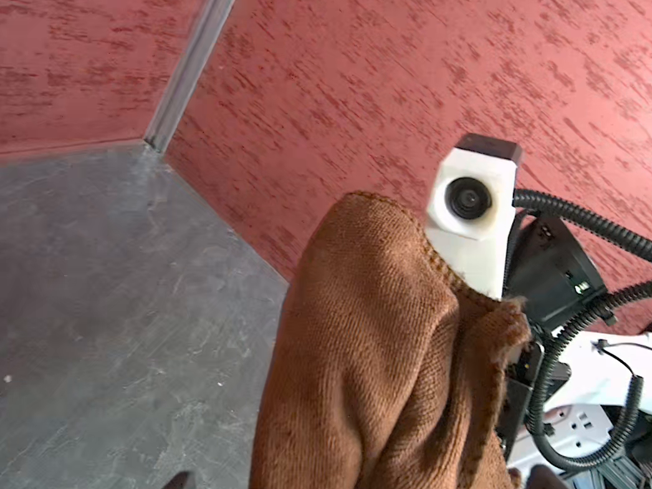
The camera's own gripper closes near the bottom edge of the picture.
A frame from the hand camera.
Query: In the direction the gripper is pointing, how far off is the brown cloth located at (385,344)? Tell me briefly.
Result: Close to 5 cm.
